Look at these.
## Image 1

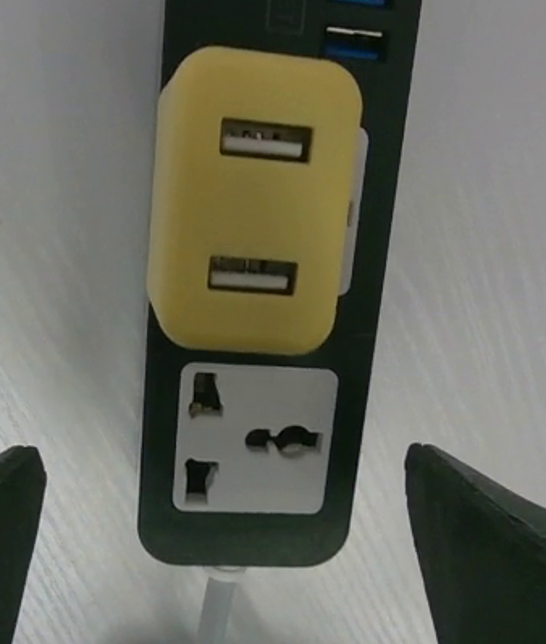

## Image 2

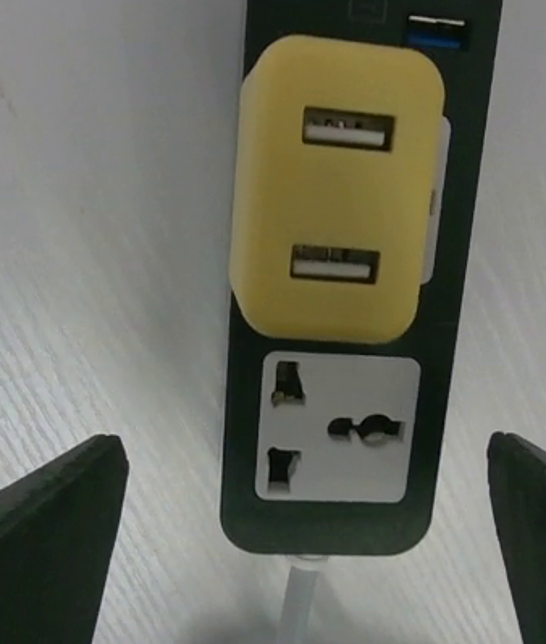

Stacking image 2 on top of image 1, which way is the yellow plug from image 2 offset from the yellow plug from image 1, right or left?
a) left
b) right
b
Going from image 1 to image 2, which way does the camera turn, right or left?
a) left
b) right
a
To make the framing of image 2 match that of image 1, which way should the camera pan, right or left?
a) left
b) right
b
